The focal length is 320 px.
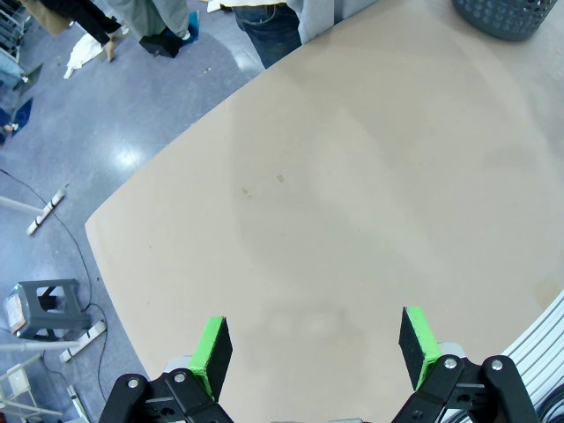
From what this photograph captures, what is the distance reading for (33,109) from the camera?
2.144m

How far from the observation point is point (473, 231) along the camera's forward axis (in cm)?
38.1

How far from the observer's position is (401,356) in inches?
14.70

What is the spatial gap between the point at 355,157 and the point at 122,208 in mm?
415

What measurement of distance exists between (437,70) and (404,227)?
0.272 meters

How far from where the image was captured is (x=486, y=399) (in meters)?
0.072

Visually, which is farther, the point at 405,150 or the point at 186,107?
the point at 186,107

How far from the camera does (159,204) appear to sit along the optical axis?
1.688ft

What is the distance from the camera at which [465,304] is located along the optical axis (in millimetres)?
365

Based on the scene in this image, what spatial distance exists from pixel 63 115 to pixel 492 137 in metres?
2.626

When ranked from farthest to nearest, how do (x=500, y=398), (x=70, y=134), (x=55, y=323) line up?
1. (x=70, y=134)
2. (x=55, y=323)
3. (x=500, y=398)

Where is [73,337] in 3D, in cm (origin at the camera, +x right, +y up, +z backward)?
(-126.5, -74.7, -155.7)

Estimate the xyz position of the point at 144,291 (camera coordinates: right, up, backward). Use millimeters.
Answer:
(-226, -126, -488)

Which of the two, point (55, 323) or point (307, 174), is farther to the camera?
point (55, 323)

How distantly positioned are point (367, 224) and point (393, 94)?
8.27 inches

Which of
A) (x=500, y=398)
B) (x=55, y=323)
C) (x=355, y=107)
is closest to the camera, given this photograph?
(x=500, y=398)

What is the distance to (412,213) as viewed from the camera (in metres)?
0.409

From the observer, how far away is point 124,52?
1.926m

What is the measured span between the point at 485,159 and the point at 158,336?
575mm

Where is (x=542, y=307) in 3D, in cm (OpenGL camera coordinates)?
(37.3, -13.0, -33.0)

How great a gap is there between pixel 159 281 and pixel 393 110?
0.457 m

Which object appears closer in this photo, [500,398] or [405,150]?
[500,398]

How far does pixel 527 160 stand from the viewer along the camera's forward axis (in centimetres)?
37.6
